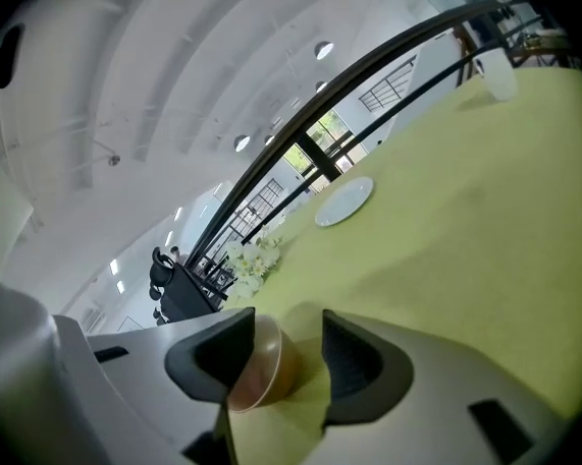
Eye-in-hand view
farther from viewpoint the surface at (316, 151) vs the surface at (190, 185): the surface at (190, 185)
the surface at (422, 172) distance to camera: 20.0 cm
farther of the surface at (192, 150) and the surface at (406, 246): the surface at (192, 150)
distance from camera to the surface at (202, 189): 374.2 cm
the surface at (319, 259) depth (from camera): 26.8 cm
